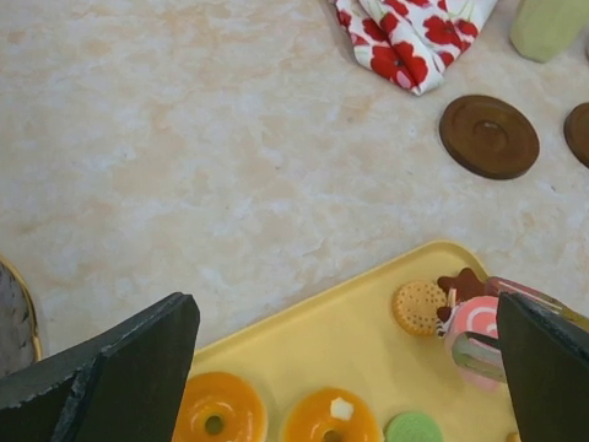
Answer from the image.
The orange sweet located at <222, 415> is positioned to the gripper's left.
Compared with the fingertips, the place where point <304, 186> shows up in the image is higher.
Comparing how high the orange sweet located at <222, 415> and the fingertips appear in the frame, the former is lower.
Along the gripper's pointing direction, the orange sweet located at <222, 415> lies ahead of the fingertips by 5.2 centimeters.
